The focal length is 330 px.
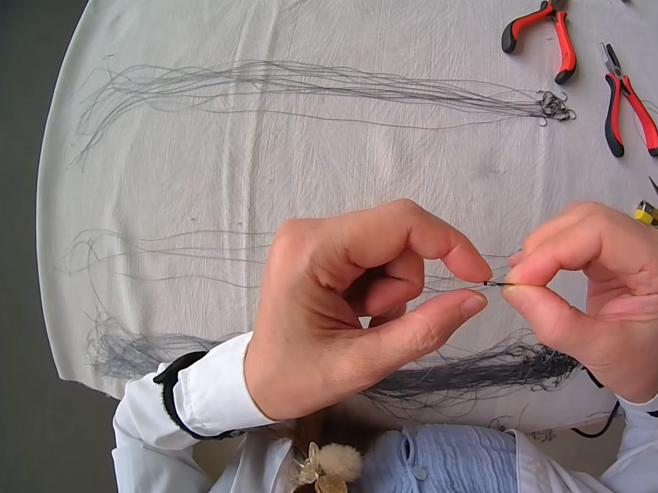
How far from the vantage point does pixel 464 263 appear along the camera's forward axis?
0.109m

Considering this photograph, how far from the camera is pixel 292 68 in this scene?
239 millimetres

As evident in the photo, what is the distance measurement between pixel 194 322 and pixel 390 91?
0.249 m

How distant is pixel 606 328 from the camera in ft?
0.289

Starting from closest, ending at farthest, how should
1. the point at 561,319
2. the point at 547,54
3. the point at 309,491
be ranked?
1. the point at 561,319
2. the point at 309,491
3. the point at 547,54

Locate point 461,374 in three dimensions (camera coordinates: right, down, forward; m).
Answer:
(0.106, 0.107, 0.241)

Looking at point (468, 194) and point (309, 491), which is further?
point (468, 194)

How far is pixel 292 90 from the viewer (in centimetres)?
24.1

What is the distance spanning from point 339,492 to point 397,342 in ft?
0.378

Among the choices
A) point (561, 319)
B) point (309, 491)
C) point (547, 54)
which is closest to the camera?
point (561, 319)

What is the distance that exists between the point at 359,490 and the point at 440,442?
7.1cm

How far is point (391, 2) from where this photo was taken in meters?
0.222

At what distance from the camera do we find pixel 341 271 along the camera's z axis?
0.108m

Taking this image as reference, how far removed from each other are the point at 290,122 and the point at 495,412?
12.00 inches

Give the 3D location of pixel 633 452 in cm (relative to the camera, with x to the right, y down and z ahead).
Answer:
(25.2, 18.5, 14.8)

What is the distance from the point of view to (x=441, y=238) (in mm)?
106

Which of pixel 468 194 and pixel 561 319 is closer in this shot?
pixel 561 319

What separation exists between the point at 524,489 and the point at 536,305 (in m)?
0.144

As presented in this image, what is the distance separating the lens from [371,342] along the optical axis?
0.114 metres

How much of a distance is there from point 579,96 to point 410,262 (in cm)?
24.5

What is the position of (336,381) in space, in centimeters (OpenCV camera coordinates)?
(0.1, 4.9, 11.4)

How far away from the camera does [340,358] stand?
0.374 ft
